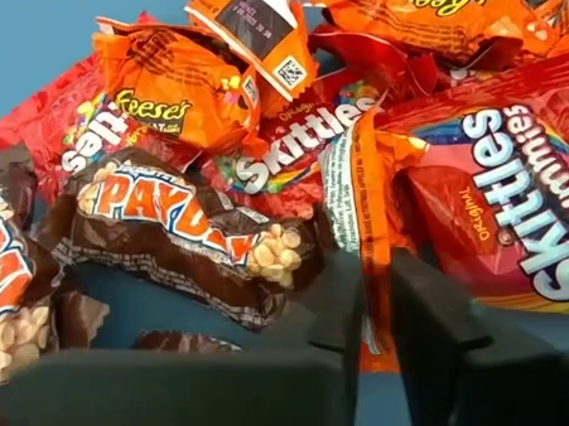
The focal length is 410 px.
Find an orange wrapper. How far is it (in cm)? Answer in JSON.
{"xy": [178, 83], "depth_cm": 13.6}
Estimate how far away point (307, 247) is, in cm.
10.5
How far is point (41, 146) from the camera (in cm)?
14.9
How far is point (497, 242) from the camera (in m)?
0.109
